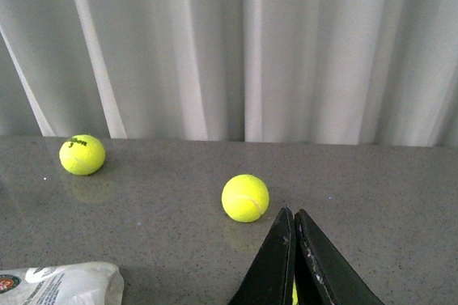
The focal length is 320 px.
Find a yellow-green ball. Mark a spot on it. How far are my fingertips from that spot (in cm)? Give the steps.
Where the fingertips would meet: at (284, 217), depth ≈ 10.0 cm
Yellow-green ball: at (245, 197), depth ≈ 43.5 cm
Ahead = object depth - fingertip depth = 43.5 - 10.0 = 33.5 cm
Right of the fingertips ≈ -2.6 cm
Down from the fingertips ≈ 4.8 cm
Total distance = √(ahead² + right² + down²) = √(33.5² + (-2.6)² + 4.8²) = 33.9 cm
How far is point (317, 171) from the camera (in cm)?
58.4
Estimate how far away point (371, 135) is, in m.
0.691
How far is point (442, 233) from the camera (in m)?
0.460
